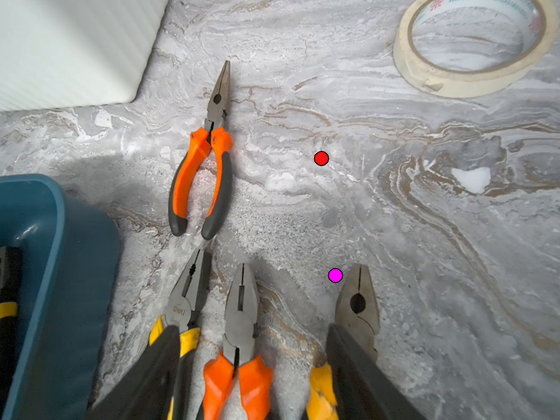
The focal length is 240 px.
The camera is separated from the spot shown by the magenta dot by 16.9 cm.
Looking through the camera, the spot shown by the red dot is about 19.7 cm away.
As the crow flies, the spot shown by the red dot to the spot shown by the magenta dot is 8.7 cm.
